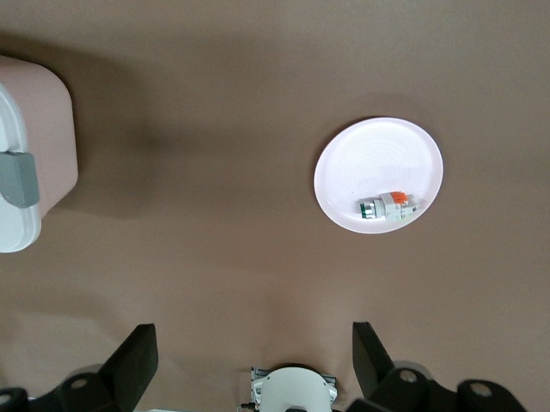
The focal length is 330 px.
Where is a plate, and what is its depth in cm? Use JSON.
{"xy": [382, 154], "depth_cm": 48.4}
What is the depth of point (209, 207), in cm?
54.6
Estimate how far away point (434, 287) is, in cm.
60.0
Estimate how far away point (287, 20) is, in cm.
41.2
